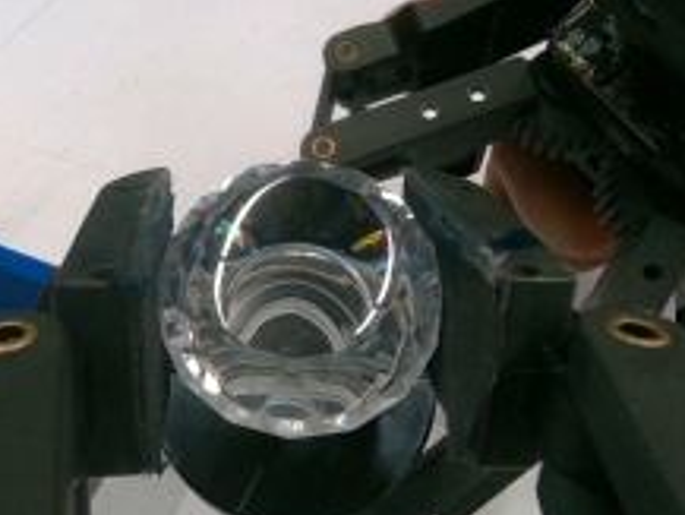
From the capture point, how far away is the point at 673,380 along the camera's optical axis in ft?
0.239

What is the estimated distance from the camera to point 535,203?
0.582 feet

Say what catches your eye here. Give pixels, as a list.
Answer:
- crystal knob [301, 295]

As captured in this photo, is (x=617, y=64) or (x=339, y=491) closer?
(x=339, y=491)

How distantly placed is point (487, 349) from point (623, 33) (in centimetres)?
8.6

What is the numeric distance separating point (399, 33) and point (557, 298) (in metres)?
0.093

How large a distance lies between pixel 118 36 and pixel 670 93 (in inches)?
12.06

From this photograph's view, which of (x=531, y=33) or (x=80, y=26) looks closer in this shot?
(x=531, y=33)

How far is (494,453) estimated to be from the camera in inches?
3.53

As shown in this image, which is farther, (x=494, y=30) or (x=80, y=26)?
(x=80, y=26)

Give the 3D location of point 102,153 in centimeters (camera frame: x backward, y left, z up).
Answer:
(-30.9, 11.2, 4.9)

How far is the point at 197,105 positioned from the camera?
33.9 centimetres

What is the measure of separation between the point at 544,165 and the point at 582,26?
0.127 ft

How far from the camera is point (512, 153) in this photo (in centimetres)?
17.7

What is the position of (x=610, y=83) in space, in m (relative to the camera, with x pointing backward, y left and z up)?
(-0.141, -0.051, 0.034)

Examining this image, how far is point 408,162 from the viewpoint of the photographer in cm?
15.5

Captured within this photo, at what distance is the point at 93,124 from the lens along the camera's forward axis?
1.050 feet

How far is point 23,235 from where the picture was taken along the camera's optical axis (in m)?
0.272
